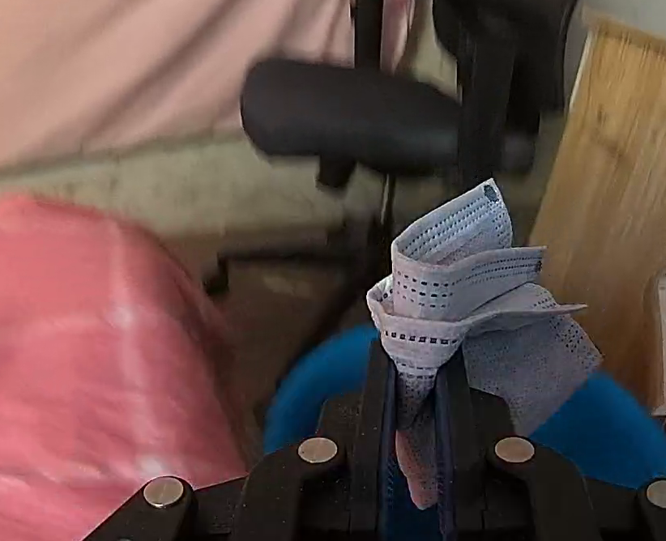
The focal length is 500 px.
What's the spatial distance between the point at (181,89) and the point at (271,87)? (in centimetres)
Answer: 39.6 centimeters
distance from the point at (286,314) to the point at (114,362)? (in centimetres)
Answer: 83.0 centimeters
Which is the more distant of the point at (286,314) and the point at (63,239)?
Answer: the point at (286,314)
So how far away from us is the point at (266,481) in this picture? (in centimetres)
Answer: 7.1 centimeters
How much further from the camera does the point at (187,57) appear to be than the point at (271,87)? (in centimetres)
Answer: 25.6 centimeters
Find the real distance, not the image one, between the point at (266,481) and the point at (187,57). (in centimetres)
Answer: 107.0 centimeters
